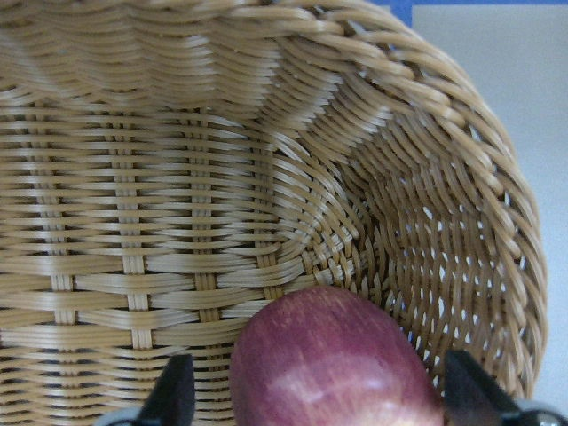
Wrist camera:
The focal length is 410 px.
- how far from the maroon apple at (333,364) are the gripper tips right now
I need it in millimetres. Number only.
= 25
